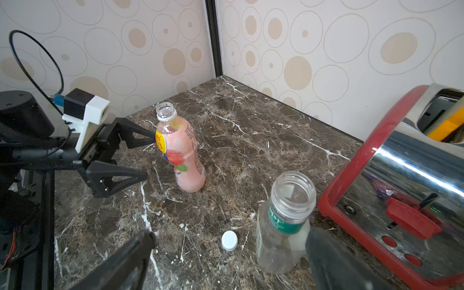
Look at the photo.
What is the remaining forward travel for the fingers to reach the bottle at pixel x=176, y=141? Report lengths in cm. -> 18.8 cm ahead.
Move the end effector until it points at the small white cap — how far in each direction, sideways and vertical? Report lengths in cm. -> Move 0.5 cm to the left and 19.4 cm down.
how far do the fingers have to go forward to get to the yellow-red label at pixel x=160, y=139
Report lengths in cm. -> That'd be 18.8 cm.
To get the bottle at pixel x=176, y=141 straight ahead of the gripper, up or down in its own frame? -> In the tool frame, pointing straight at the bottle at pixel x=176, y=141 requires the gripper to move down.
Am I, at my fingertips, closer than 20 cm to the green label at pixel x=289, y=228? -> yes
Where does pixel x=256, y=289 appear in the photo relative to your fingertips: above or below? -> In the photo, pixel x=256, y=289 is below the fingertips.
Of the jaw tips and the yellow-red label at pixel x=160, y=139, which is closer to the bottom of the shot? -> The jaw tips are nearer the bottom of the shot than the yellow-red label at pixel x=160, y=139.
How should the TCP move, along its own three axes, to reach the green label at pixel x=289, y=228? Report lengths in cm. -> The fingertips will meet the green label at pixel x=289, y=228 after a gripper-frame move of 5.8 cm to the right, 5.9 cm down and 5.1 cm forward.
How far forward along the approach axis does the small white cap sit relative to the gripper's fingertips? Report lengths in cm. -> It's 13.8 cm.
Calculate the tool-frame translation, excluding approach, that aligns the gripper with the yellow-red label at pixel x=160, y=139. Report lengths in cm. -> The sideways and vertical offset from the gripper's axis to the yellow-red label at pixel x=160, y=139 is 12.4 cm to the left and 2.9 cm down.
